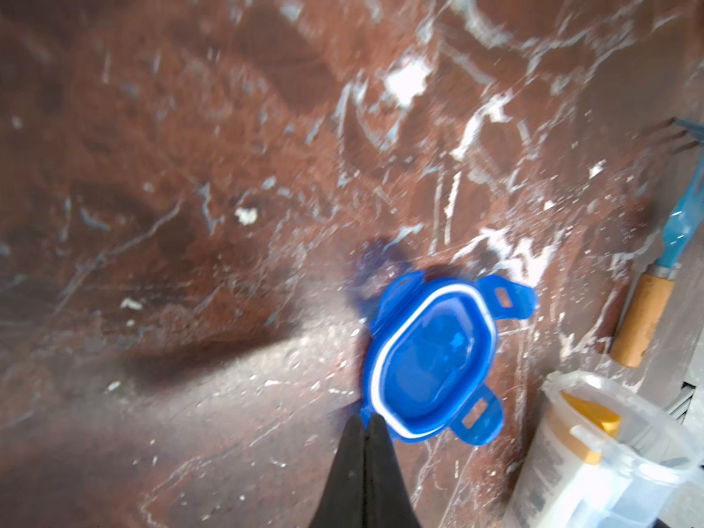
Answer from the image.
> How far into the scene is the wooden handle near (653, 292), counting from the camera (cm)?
about 25.3cm
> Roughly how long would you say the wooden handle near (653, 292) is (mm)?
about 79mm
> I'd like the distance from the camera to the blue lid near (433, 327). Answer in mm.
about 154mm
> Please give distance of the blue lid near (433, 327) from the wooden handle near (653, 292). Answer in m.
about 0.234m
